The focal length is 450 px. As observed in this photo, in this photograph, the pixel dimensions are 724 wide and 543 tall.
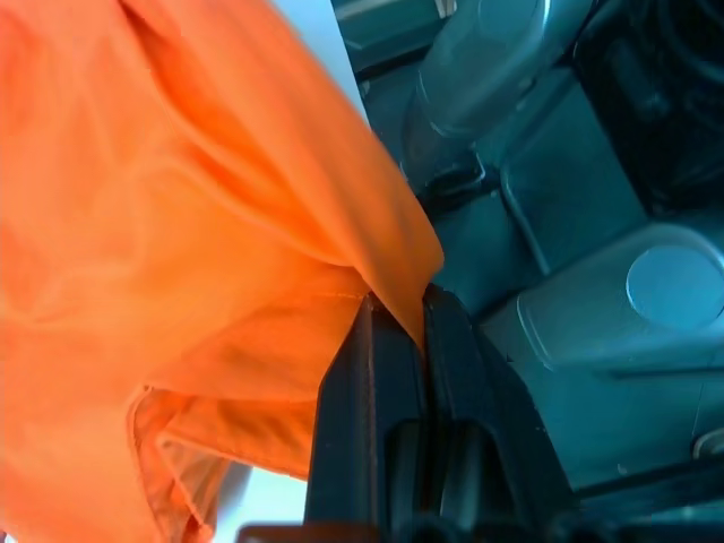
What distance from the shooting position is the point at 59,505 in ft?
0.556

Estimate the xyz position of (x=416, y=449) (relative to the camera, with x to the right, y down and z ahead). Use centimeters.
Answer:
(0.8, 2.5, 6.3)

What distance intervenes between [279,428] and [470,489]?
61 mm

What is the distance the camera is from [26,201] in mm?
174

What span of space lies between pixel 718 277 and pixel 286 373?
0.292m

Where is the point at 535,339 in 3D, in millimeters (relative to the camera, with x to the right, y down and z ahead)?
(161, 61, 407)

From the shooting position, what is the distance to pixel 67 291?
16.5 centimetres

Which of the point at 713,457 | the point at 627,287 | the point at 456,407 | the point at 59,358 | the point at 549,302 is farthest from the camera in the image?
the point at 713,457

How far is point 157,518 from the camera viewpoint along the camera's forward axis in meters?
0.154

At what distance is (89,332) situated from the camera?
162 mm

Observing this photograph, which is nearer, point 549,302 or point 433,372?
point 433,372

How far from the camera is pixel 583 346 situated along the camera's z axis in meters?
0.356

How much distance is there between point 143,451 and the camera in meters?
0.146

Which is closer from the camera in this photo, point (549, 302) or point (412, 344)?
point (412, 344)

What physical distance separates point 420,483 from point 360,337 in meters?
0.024

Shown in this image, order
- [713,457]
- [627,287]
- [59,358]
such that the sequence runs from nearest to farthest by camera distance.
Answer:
[59,358] → [627,287] → [713,457]

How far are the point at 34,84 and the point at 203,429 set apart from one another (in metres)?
0.144

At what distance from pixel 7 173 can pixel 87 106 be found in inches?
2.31

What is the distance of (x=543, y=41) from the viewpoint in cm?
32.7

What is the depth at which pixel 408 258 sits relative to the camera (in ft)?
0.272

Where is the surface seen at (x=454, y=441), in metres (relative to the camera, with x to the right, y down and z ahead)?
(0.013, 0.024, 0.063)

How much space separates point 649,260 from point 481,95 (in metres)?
0.199

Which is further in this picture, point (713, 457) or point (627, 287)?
point (713, 457)
